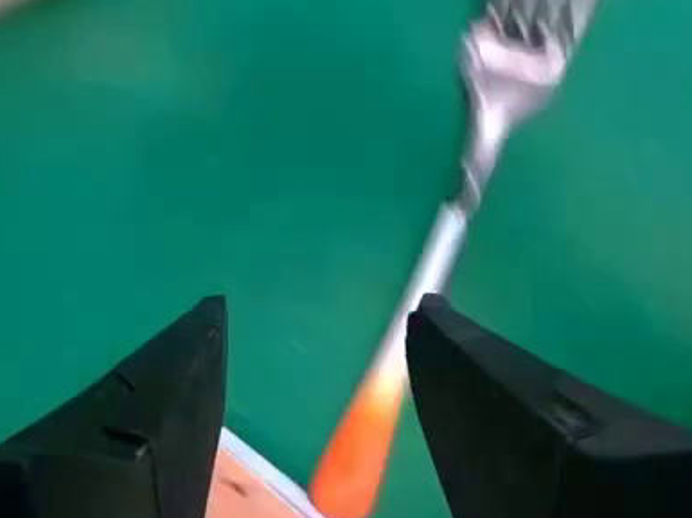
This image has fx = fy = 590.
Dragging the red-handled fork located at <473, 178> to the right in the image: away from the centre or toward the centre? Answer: Away from the centre.
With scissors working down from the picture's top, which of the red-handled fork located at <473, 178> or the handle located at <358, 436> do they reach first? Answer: The red-handled fork.
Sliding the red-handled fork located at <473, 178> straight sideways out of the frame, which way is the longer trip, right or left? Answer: Left.
